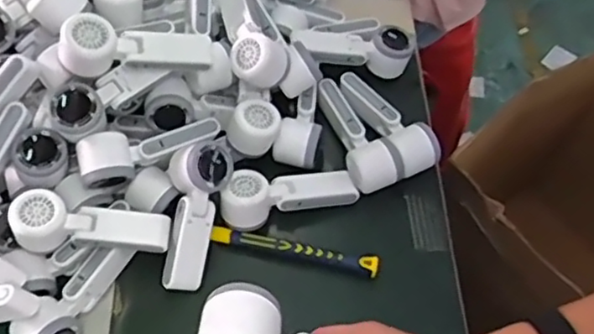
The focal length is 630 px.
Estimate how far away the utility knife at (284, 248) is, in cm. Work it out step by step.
Edge pixels: (211, 236), (379, 267)
Real size across the line of sight ≈ 20.2 cm
Size in the image = √((379 - 211)² + (267 - 236)²) = 171 px
Depth = focal length × real size / size in the image = 630 × 20.2 / 171 = 74.4 cm
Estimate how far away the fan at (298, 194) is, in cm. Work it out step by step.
Edge pixels: (220, 199), (358, 199)
Real size across the line of sight ≈ 16.6 cm
Size in the image = 358 - 220 = 138 px
Depth = focal length × real size / size in the image = 630 × 16.6 / 138 = 75.8 cm
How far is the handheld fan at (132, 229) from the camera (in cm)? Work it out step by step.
Edge pixels: (8, 214), (167, 246)
Real size across the line of sight ≈ 18.1 cm
Size in the image = √((167 - 8)² + (246 - 214)²) = 162 px
Depth = focal length × real size / size in the image = 630 × 18.1 / 162 = 70.4 cm
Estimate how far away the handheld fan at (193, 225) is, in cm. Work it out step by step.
Edge pixels: (209, 140), (166, 289)
Real size across the line of sight ≈ 17.8 cm
Size in the image = √((209 - 166)² + (289 - 140)²) = 155 px
Depth = focal length × real size / size in the image = 630 × 17.8 / 155 = 72.3 cm
